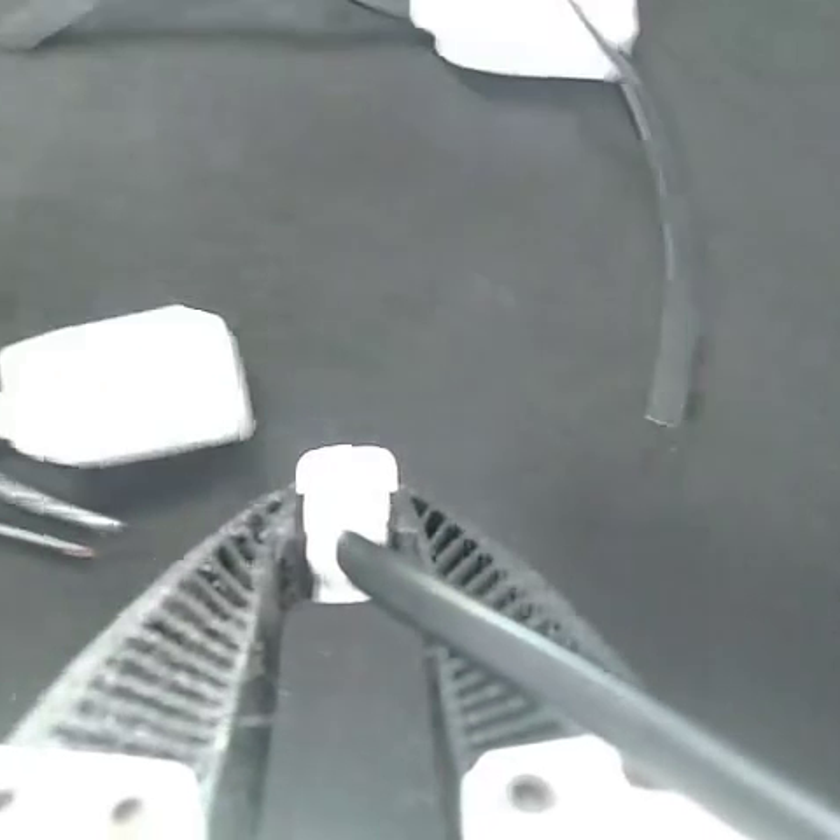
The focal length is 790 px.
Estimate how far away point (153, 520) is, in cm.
20.1
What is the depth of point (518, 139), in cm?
22.8
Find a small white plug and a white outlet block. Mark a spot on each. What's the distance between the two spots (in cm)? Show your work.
Small white plug: pixel (347, 496), depth: about 12.7 cm
White outlet block: pixel (119, 391), depth: about 18.8 cm
Difference across the image: about 6.0 cm
Depth difference = 18.8 - 12.7 = 6.1 cm
Distance = sqrt(difference across the image^2 + depth difference^2) = sqrt(6.0^2 + 6.1^2) = 8.6 cm
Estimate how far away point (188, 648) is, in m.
0.09
